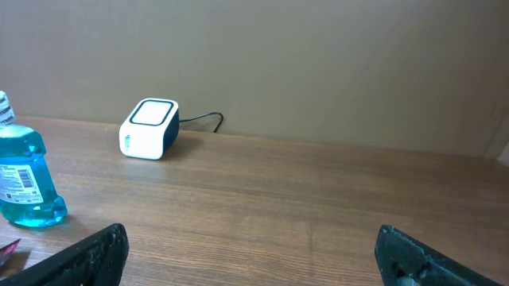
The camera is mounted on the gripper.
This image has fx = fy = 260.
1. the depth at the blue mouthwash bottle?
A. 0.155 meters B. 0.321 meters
B. 0.321 meters
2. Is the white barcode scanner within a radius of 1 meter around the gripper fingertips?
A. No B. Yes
B. Yes
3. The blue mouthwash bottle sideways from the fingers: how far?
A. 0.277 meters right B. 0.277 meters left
B. 0.277 meters left
